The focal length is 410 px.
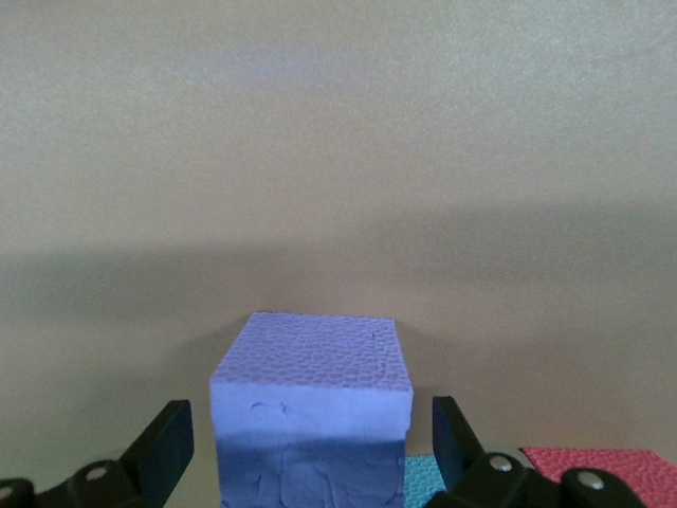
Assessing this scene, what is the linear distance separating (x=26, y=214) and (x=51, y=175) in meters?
0.02

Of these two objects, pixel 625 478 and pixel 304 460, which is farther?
pixel 625 478

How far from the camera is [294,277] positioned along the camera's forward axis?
0.17 metres

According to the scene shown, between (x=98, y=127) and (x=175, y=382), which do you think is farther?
(x=175, y=382)

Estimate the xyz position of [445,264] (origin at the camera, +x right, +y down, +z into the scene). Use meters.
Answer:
(0.043, 0.003, 0.169)

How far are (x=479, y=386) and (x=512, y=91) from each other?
0.12 meters

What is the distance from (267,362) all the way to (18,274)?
0.13 m

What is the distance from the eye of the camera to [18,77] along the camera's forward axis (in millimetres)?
158

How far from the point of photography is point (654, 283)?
0.17 meters

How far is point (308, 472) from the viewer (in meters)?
0.13

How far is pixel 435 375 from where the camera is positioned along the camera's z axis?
0.589 feet

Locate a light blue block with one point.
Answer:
[423,483]

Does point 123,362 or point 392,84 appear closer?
point 392,84

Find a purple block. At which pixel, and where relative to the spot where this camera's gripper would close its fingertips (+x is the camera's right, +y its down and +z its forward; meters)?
(309, 372), offset (0.001, -0.024, -0.037)

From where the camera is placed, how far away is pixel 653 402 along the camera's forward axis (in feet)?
0.59

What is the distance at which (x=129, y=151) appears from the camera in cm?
16.3

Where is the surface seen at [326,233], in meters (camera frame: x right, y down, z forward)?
(-0.006, -0.009, 0.167)

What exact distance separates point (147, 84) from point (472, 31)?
0.12 m

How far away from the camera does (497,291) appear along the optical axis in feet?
0.56
